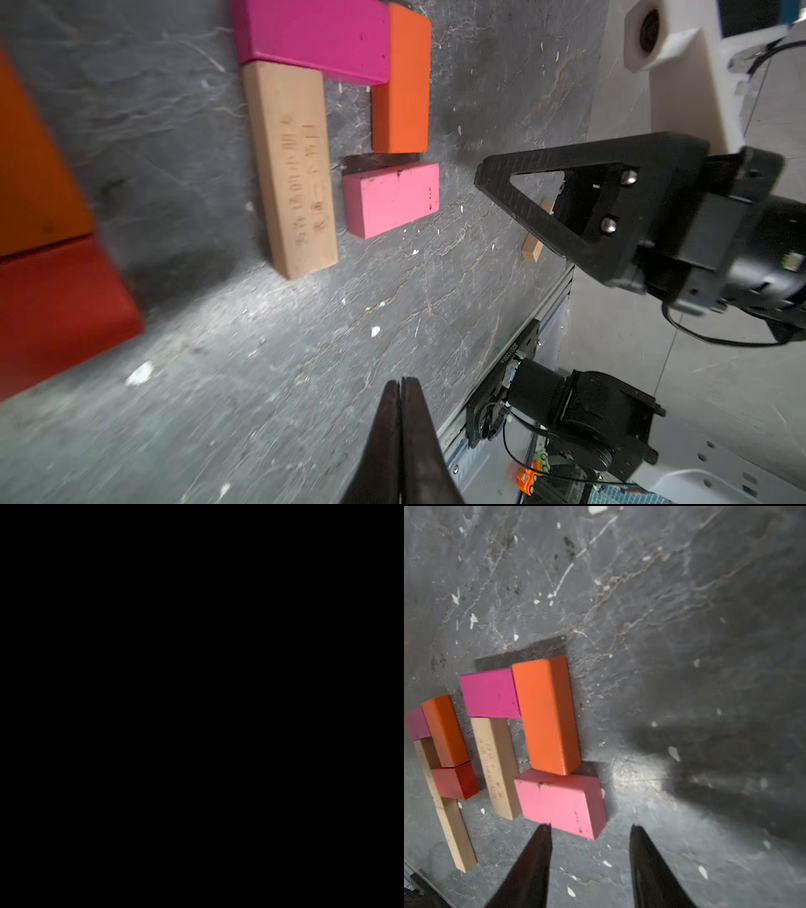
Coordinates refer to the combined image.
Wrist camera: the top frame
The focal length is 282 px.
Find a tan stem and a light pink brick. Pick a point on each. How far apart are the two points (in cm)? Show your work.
Tan stem: at (292, 170), depth: about 10.5 cm
Light pink brick: at (392, 199), depth: about 14.5 cm
Offset across the image: about 3.6 cm
Depth offset = 14.5 - 10.5 = 4.0 cm
Distance = sqrt(offset across the image^2 + depth offset^2) = sqrt(3.6^2 + 4.0^2) = 5.4 cm
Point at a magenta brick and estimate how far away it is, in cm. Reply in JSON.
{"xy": [314, 38], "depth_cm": 10.0}
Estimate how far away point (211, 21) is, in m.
0.09
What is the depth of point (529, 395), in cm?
34.6
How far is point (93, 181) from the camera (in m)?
0.08
